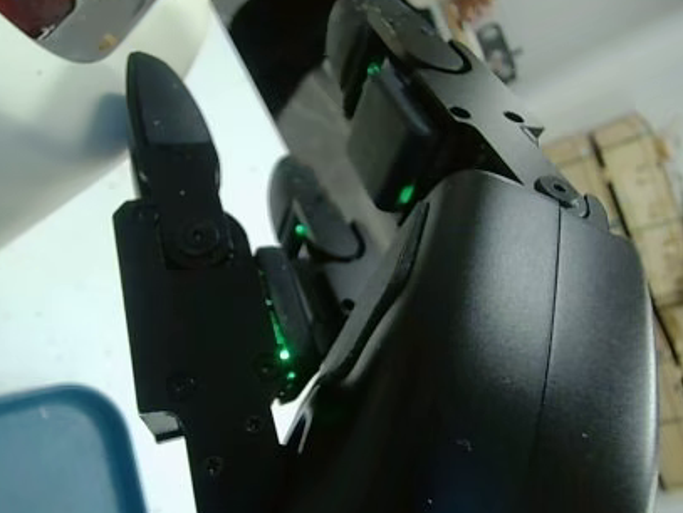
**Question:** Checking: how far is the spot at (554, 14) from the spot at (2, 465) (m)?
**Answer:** 3.936 meters

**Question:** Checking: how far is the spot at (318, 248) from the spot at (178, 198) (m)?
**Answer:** 0.034 meters

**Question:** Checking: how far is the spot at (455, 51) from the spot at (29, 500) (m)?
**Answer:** 0.237 meters

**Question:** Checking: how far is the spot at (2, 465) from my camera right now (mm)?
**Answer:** 199 millimeters

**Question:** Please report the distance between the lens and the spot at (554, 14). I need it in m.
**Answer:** 3.454 meters

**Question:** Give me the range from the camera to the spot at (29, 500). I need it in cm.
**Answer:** 20.3 centimeters

